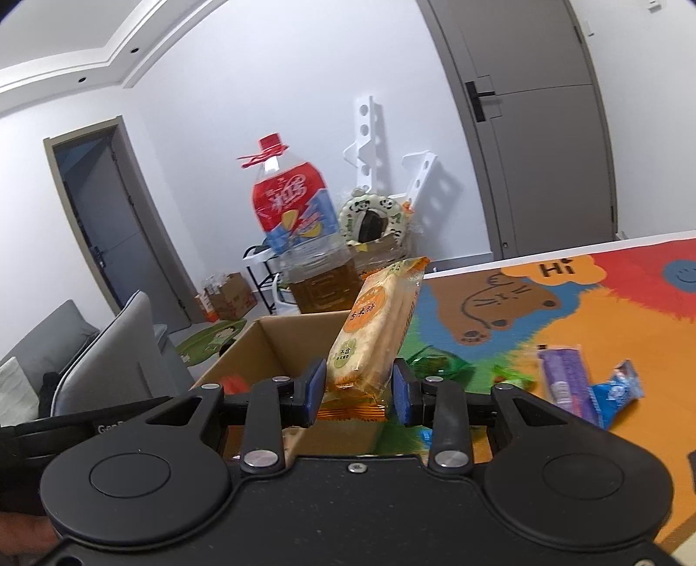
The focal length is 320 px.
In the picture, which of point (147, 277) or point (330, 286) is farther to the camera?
point (147, 277)

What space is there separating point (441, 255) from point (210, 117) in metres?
1.858

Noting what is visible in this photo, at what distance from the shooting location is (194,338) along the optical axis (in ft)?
7.931

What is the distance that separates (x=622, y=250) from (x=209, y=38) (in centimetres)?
250.4

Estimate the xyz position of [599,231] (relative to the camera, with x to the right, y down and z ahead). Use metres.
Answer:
(1.450, -0.337, 1.534)

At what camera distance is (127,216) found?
7.350ft

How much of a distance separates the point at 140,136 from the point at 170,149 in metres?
0.386

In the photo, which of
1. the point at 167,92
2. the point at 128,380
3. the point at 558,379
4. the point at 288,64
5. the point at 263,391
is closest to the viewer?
the point at 263,391

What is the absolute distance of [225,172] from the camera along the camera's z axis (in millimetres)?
2101

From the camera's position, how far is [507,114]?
1416 millimetres

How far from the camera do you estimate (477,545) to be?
0.035 meters

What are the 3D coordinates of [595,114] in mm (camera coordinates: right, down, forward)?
(1296, -941, 1224)

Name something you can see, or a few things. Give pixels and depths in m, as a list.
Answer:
- long orange cracker pack (376, 325): 0.140 m
- colourful mat (609, 314): 0.292 m

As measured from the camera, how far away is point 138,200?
2.187 meters

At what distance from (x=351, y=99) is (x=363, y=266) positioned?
96.4cm

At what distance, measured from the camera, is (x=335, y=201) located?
1.971 metres

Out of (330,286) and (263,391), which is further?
(330,286)

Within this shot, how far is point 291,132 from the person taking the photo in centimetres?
182.4
